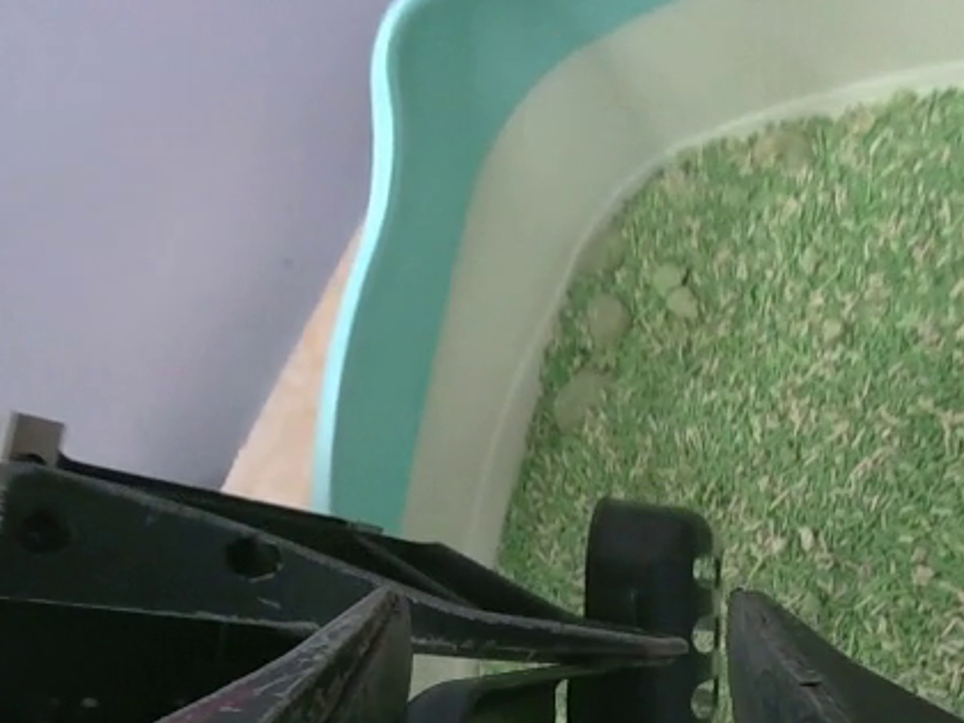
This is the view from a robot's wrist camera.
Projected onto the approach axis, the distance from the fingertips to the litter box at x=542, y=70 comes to 319 mm.
